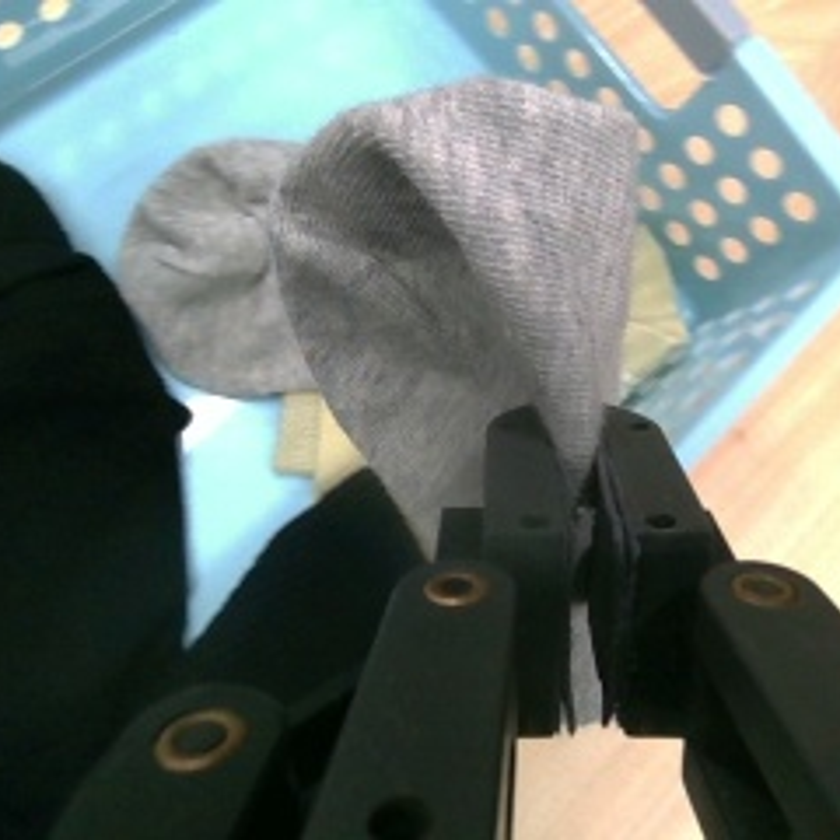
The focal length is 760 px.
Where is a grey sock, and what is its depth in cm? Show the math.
Location: (197, 274)
Edges: (205, 150), (220, 394)
Apparent span = √((220 - 205)² + (394 - 150)²) = 244 px
Physical span ≈ 6.7 cm
Distance from the camera = focal length × physical span / apparent span = 760 × 6.7 / 244 = 20.9 cm
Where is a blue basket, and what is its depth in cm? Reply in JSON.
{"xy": [89, 89], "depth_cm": 22.4}
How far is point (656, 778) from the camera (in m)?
0.248
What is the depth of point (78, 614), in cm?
20.1
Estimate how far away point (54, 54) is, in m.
0.217
